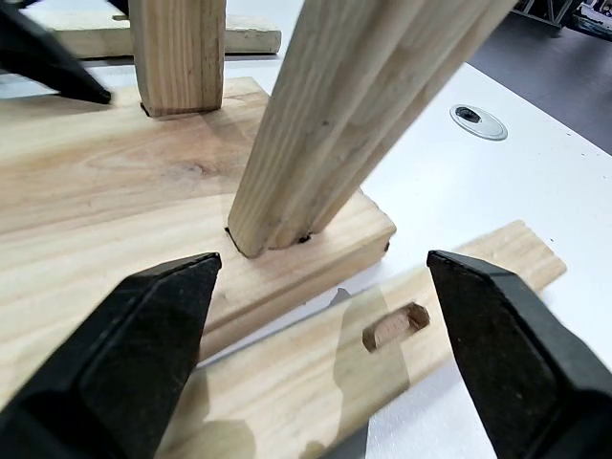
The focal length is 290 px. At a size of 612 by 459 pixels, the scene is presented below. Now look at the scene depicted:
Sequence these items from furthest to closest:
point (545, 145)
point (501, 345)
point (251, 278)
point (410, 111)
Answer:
point (545, 145) > point (251, 278) > point (410, 111) > point (501, 345)

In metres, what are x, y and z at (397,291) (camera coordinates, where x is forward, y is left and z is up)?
(0.129, -0.038, -0.021)

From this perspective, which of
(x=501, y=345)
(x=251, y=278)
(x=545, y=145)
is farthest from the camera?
(x=545, y=145)

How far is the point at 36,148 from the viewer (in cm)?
13.8

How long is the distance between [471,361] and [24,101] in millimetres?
238

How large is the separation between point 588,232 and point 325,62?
0.25m

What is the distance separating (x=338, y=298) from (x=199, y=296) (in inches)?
2.92

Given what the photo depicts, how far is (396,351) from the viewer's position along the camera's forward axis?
0.365ft

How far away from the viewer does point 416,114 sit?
0.09m

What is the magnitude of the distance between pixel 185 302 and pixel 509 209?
22.9 centimetres

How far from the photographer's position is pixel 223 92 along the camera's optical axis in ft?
0.63

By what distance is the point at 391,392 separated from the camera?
10.2 cm

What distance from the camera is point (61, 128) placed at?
14.8cm

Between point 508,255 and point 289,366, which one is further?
point 508,255

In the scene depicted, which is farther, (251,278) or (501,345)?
(251,278)

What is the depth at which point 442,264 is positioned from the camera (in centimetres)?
9.2

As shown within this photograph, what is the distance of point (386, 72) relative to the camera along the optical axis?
0.227 ft

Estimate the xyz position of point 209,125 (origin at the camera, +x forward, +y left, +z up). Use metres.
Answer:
(0.172, 0.061, 0.070)

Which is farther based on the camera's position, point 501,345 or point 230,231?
point 230,231

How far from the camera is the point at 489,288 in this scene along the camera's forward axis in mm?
67

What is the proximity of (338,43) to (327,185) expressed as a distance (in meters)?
0.04

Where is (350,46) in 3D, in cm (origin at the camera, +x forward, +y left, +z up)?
(6.4, -0.8, 4.3)

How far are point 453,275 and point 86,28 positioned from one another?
11.72 inches
